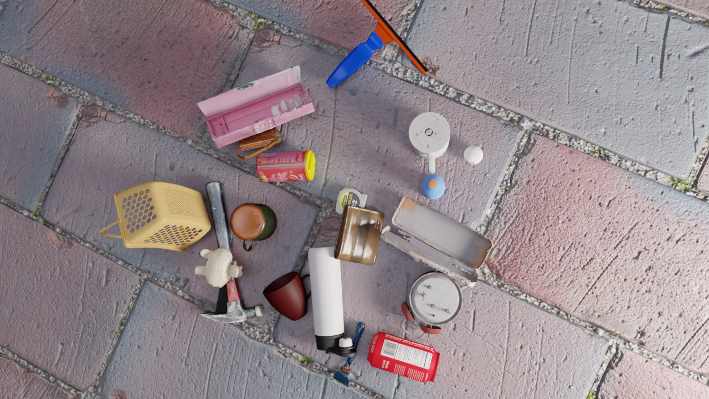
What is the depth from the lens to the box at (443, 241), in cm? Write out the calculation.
Opposite edges: (392, 218), (483, 263)
Physical size across the line of sight ≈ 21.2 cm
Size in the image = sqrt((483 - 392)^2 + (263 - 218)^2) = 102 px
Focal length ≈ 510 px
Distance from the camera = focal length * physical size / size in the image = 510 * 21.2 / 102 = 106.0 cm
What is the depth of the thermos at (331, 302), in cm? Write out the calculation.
Opposite edges: (319, 247), (338, 355)
Physical size across the line of sight ≈ 23.6 cm
Size in the image = sqrt((338 - 319)^2 + (355 - 247)^2) = 110 px
Distance from the camera = focal length * physical size / size in the image = 510 * 23.6 / 110 = 109.4 cm
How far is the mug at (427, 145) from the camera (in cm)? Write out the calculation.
Opposite edges: (430, 111), (430, 173)
Physical size across the line of sight ≈ 13.0 cm
Size in the image = 173 - 111 = 62 px
Distance from the camera = focal length * physical size / size in the image = 510 * 13.0 / 62 = 106.9 cm
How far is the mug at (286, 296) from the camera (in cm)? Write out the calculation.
Opposite edges: (294, 271), (294, 320)
Physical size across the line of sight ≈ 10.9 cm
Size in the image = 320 - 271 = 49 px
Distance from the camera = focal length * physical size / size in the image = 510 * 10.9 / 49 = 113.4 cm
